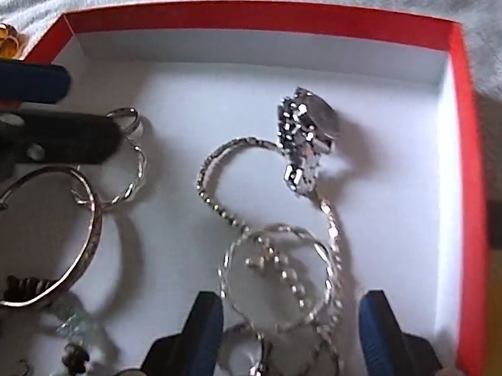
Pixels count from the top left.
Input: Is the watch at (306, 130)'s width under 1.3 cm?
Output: no
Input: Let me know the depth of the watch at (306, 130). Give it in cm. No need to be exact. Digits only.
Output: 17
